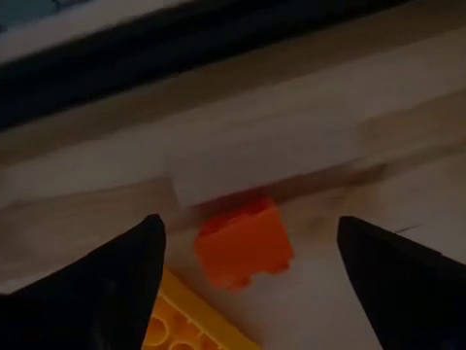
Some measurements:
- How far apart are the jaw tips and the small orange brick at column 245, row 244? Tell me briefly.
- The small orange brick at column 245, row 244 sits 0.2 in from the gripper's fingertips.
